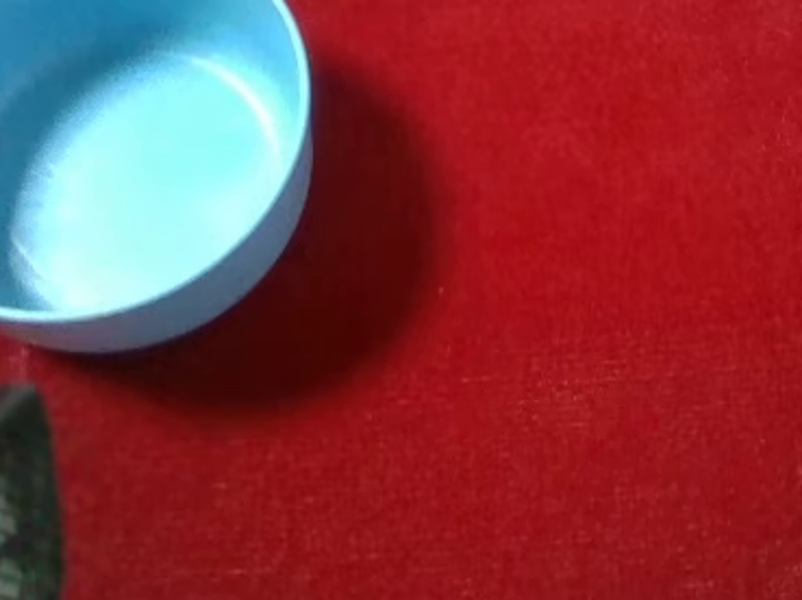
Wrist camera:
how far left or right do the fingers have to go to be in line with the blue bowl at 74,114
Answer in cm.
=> left: 12.6 cm
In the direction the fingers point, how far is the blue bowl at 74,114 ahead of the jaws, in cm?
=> 26.5 cm
